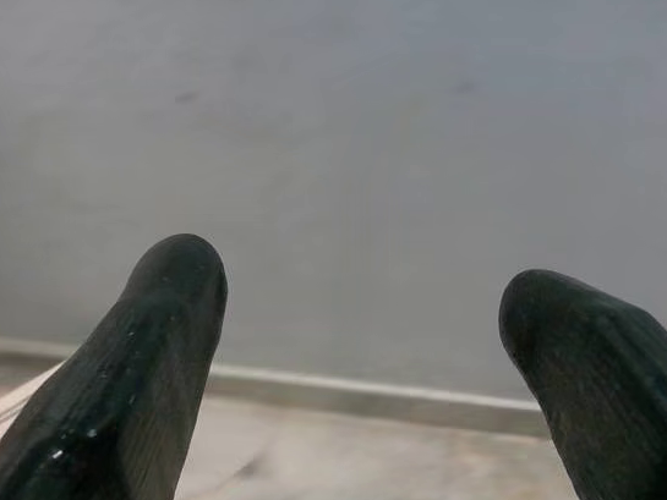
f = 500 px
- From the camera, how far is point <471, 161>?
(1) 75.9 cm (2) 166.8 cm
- 1
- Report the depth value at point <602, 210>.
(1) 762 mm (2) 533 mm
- 1
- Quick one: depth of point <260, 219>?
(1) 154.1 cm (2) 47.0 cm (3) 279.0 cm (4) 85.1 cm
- 4
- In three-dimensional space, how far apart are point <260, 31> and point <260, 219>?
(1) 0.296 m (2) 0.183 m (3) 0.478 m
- 1
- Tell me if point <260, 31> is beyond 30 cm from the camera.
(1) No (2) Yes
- 2
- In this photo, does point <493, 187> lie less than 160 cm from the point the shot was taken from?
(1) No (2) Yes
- 2
